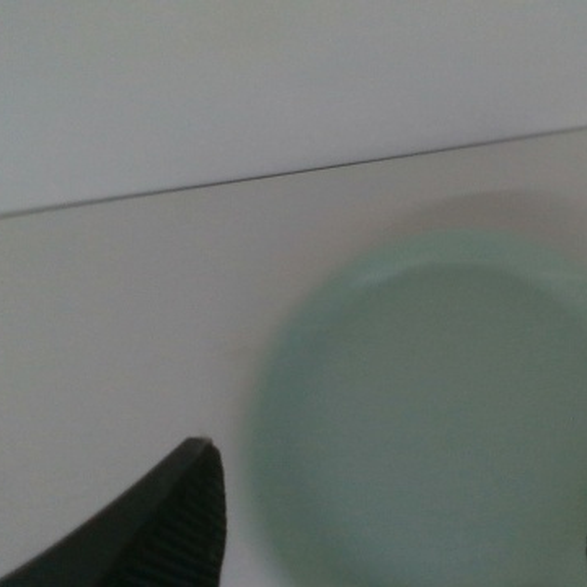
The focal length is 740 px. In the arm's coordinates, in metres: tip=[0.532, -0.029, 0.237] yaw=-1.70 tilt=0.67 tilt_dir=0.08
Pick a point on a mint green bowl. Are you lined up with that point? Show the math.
Mint green bowl: at (450, 392)
Spot straight below the gripper: (466, 511)
Offset right in the image ≈ -0.005 m
Offset up in the image ≈ 0.055 m
Image right, in the arm's axes = (cos(yaw), sin(yaw)) = (cos(-1.70), sin(-1.70)) = (-0.129, -0.992)
Image up, in the arm's axes = (-sin(yaw), cos(yaw)) = (0.992, -0.129)
Move = offset right · image right + offset up · image up = -0.005 · (-0.129, -0.992) + 0.055 · (0.992, -0.129) = (0.055, -0.002) m
Goal = tip + move = (0.532, -0.029) + (0.055, -0.002) = (0.587, -0.031) m
Length of the move = √(0.055² + (-0.002)²) = 0.055 m
Lined up (within 0.02 m)? 0.055 ≥ 0.02, so no
